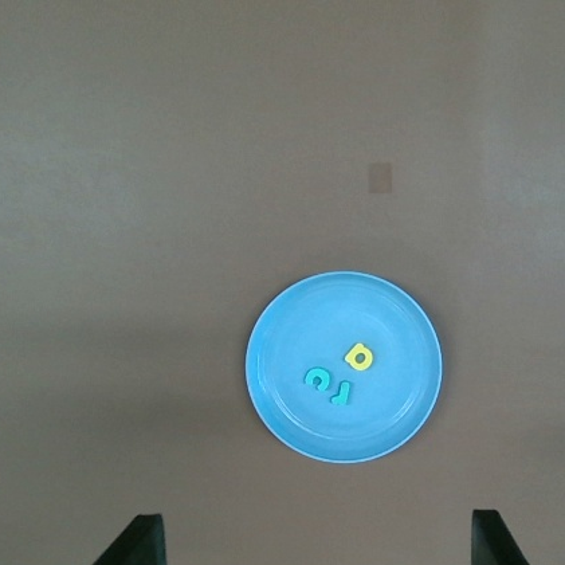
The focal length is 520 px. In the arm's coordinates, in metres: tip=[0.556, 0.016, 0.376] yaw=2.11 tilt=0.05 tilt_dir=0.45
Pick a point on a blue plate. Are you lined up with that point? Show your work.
Blue plate: pixel (392, 404)
Where the gripper would land: (346, 335)
Error right in the picture ≈ 0.048 m
Error up in the picture ≈ -0.074 m
Picture right, in the arm's axes = (cos(yaw), sin(yaw)) = (cos(2.11), sin(2.11)) = (-0.513, 0.858)
Picture up, in the arm's axes = (-sin(yaw), cos(yaw)) = (-0.858, -0.513)
Move = error right · picture right + error up · picture up = 0.048 · (-0.513, 0.858) + (-0.074) · (-0.858, -0.513) = (0.039, 0.079) m
New position = tip + move = (0.556, 0.016) + (0.039, 0.079) = (0.595, 0.095) m
Length of the move = √(0.039² + 0.079²) = 0.088 m
Lined up (within 0.02 m)? 0.088 ≥ 0.02, so no
